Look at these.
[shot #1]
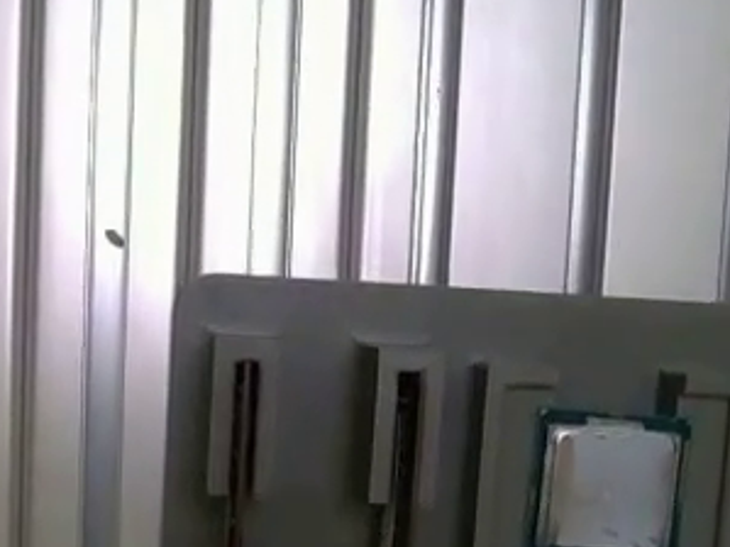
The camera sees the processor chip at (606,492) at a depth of 0.233 m.
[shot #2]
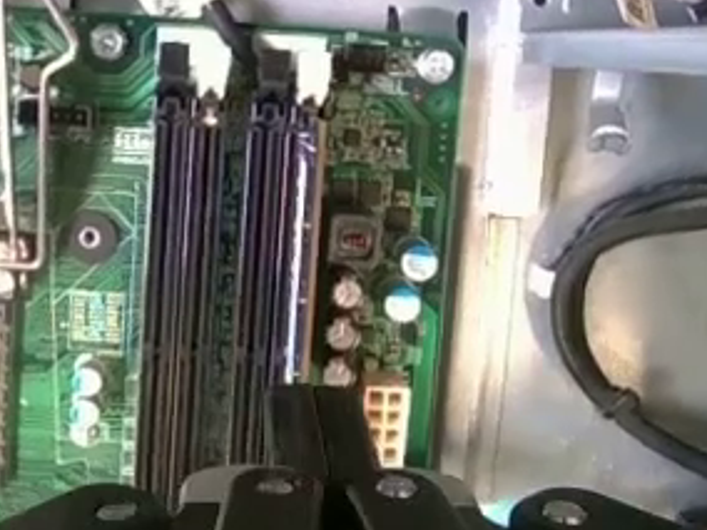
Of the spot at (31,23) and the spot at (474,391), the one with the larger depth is the spot at (474,391).
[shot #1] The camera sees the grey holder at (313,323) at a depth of 0.232 m.
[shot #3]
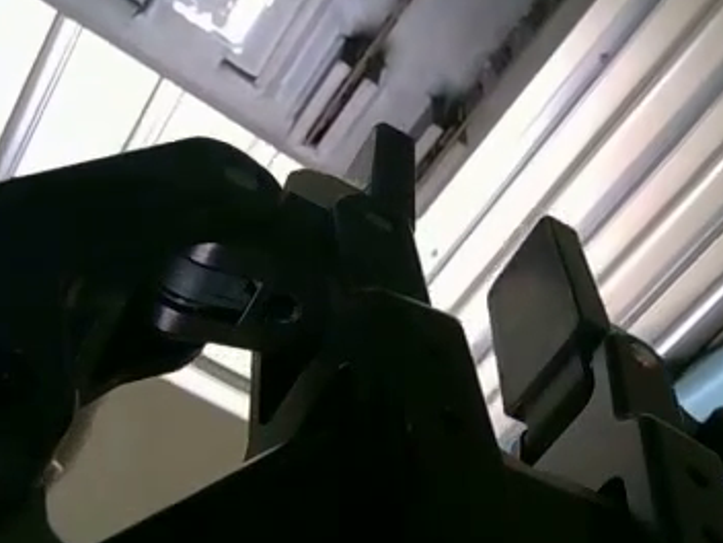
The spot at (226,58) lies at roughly 0.272 m from the camera.
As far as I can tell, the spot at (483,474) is 0.075 m from the camera.
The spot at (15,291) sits 0.079 m from the camera.
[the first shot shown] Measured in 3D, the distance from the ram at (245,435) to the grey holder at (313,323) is 0.034 m.
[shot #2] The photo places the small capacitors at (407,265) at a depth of 0.217 m.
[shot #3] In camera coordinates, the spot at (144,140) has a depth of 0.307 m.
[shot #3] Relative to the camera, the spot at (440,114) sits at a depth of 0.278 m.
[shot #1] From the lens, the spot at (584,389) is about 0.240 m away.
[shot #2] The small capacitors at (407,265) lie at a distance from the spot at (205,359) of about 0.049 m.
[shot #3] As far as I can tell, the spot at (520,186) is 0.301 m from the camera.
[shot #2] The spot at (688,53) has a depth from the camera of 0.144 m.
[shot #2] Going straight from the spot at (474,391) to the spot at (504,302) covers 0.023 m.
